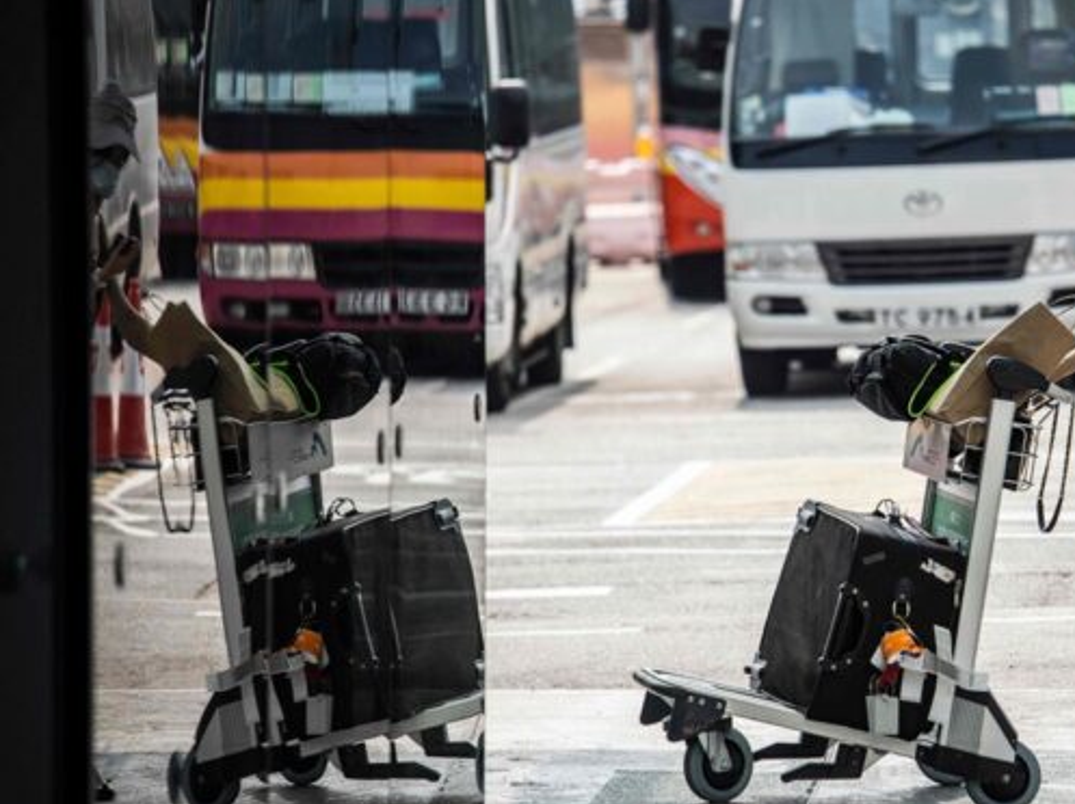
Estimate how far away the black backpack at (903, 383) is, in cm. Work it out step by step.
Opposite edges: (849, 371), (956, 371)
Real size ≈ 25.0 cm
Size in pixels = 956 − 849 = 107 px
Focal length ≈ 6800 px
Distance = focal length × real size / size in pixels = 6800 × 25.0 / 107 = 1588.8 cm
